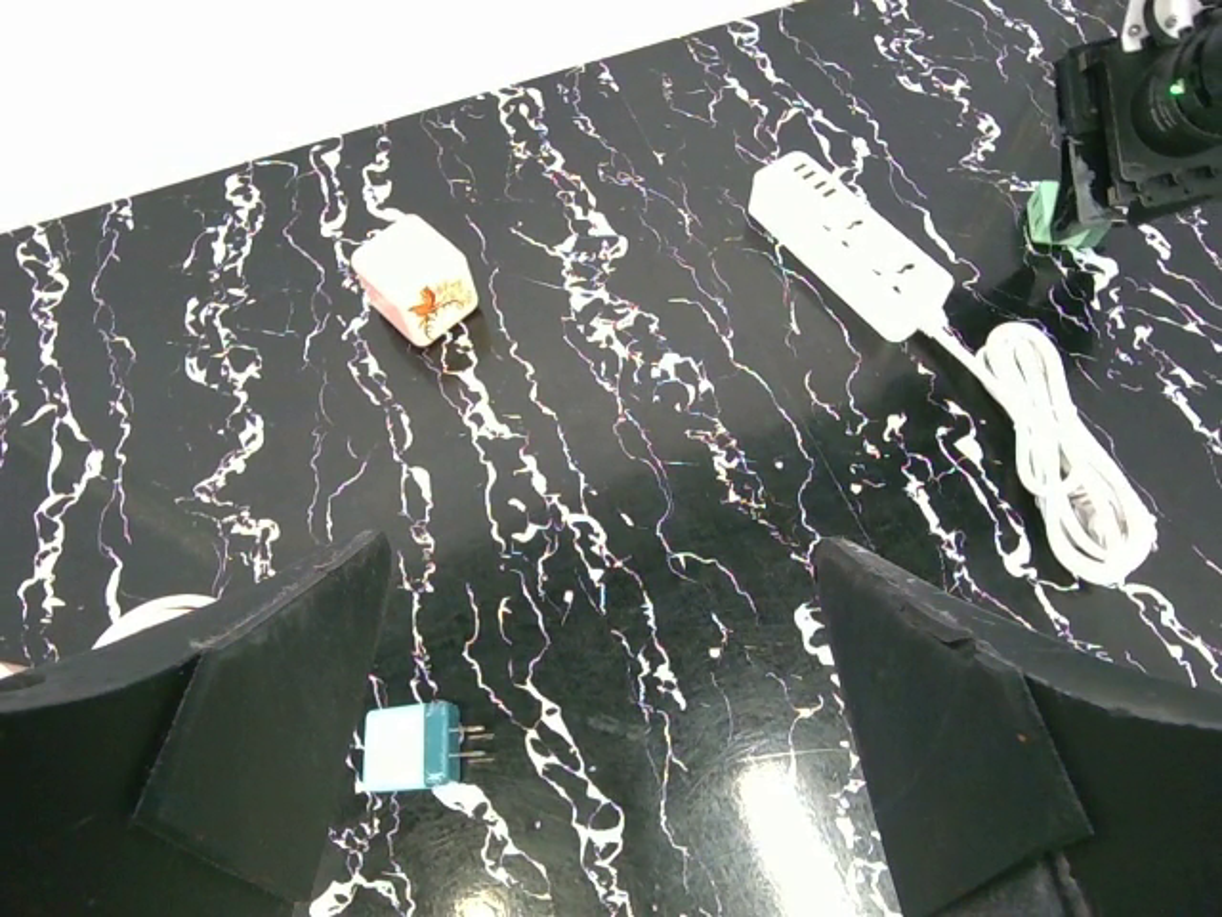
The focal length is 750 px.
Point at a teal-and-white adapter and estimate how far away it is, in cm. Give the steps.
Position in the image: (417, 747)
Opposite edges: (416, 706), (422, 790)
Apparent span = sqrt((422 - 416)^2 + (790 - 706)^2) = 84 px
Physical span: about 4.1 cm
Distance from the camera = focal length * physical span / apparent span = 750 * 4.1 / 84 = 36.6 cm
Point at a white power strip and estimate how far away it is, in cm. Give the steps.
Position in the image: (850, 251)
Opposite edges: (789, 153), (1146, 553)
Apparent span = sqrt((1146 - 789)^2 + (553 - 153)^2) = 536 px
Physical span: about 35.0 cm
Distance from the camera = focal length * physical span / apparent span = 750 * 35.0 / 536 = 49.0 cm
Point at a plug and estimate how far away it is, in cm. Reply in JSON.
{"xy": [1049, 209], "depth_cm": 51.8}
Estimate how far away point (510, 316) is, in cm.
52.9
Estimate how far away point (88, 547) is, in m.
0.465
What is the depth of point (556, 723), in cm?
40.8
